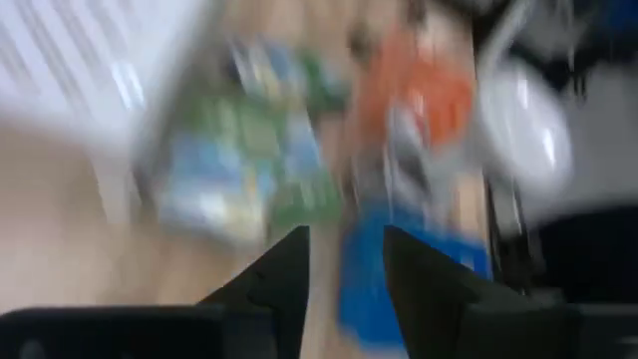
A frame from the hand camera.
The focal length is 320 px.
Q1. In this photo, does the surface at (248, 140) lie less than 10cm from the point the shot was taken from? Write 1 for yes and 0 for no.
A1. 0

Q2. Quick one: depth of the surface at (260, 63)?
A2. about 27cm

Q3. Distance of the surface at (504, 147) from the lens?
A3. about 20cm

Q4. Which is closer to the camera if you compare the surface at (391, 180) and the surface at (154, 219)?
A4. the surface at (154, 219)

Q5. Estimate the distance that separates the surface at (154, 219) and the surface at (248, 140).
A5. about 9cm

Q6. How far away does the surface at (199, 220) sit from the point where this was shot?
A6. about 22cm

Q7. depth from camera for the surface at (87, 185)
A7. about 22cm

